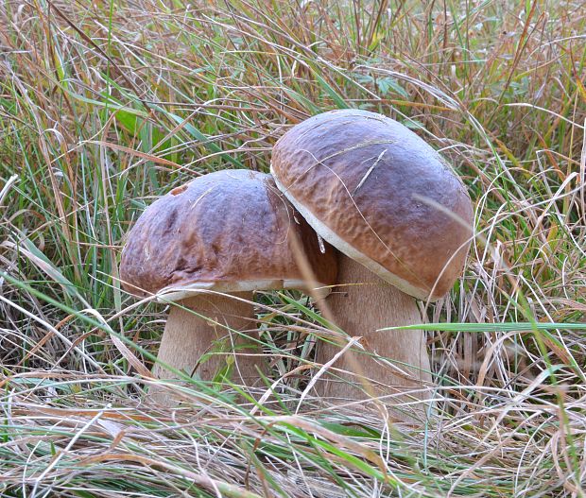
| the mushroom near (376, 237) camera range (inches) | 21.1 |
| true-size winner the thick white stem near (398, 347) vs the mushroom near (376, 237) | mushroom |
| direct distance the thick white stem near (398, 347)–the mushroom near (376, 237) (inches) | 3.6 |
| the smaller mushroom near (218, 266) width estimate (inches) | 4.6 |
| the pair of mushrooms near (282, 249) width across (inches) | 7.9 |
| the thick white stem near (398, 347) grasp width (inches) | 2.6 |
